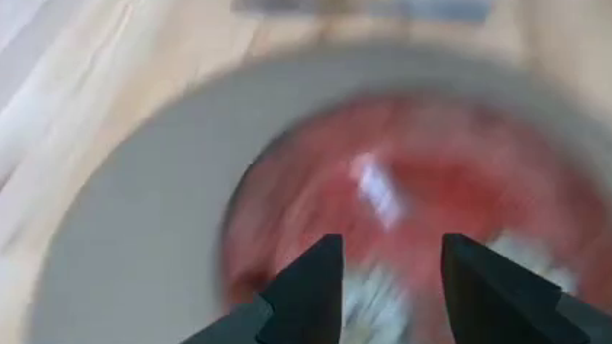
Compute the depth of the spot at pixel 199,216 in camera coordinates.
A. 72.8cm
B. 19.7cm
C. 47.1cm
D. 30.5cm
D.
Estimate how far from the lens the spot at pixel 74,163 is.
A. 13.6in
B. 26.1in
A.
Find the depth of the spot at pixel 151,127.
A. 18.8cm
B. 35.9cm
B.
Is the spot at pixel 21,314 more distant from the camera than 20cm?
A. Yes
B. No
A.
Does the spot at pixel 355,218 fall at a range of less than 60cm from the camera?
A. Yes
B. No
A.
